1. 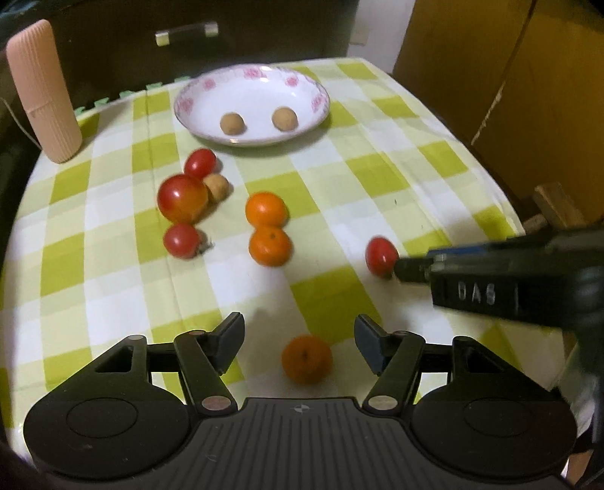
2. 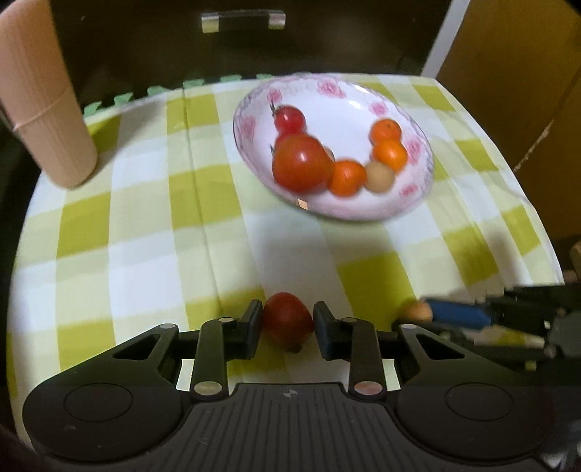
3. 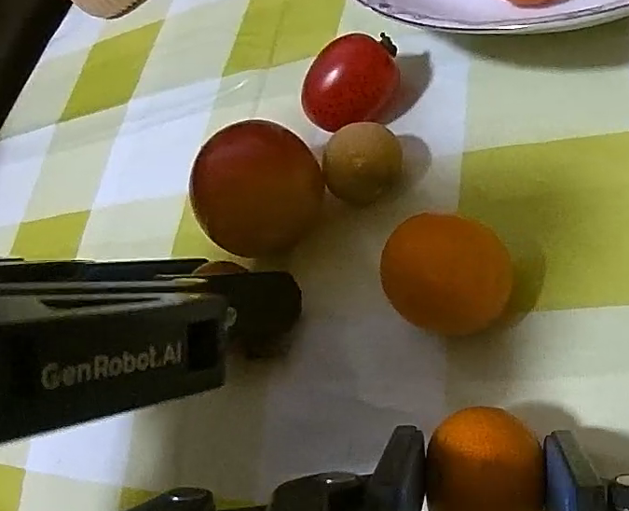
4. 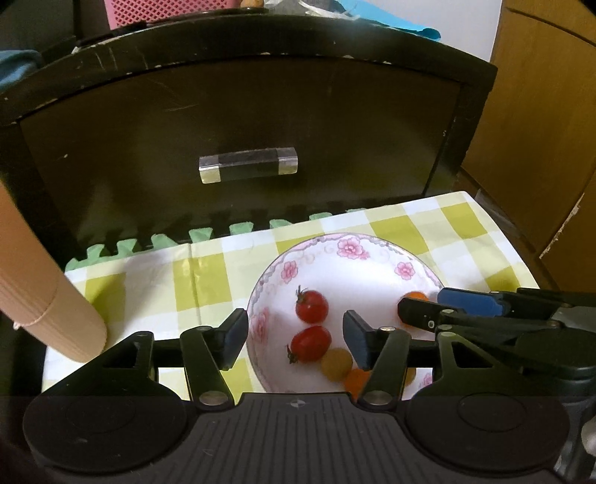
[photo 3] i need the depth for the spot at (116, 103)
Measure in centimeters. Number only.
32.7

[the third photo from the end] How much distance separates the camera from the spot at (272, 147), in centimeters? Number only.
22.6

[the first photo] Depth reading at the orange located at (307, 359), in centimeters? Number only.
17.0

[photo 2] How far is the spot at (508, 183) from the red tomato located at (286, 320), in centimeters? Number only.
34.4

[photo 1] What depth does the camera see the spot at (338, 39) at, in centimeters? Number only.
38.0

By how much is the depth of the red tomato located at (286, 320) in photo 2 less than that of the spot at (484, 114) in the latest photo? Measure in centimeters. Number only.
50.5

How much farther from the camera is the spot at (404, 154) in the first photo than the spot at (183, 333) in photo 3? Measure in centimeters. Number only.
18.5

